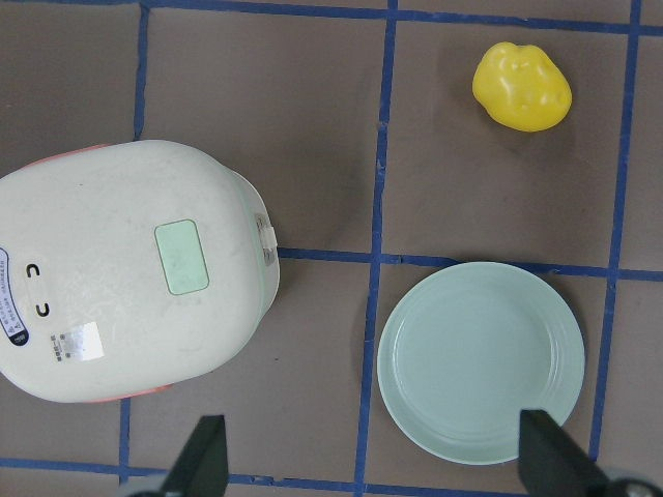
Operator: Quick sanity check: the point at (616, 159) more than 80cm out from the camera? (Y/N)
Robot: N
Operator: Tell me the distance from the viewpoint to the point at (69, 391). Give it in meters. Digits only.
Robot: 0.32
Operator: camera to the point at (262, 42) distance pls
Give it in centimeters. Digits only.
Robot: 48
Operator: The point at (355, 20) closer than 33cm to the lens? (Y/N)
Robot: N
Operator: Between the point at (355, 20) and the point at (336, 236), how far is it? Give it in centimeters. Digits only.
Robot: 22
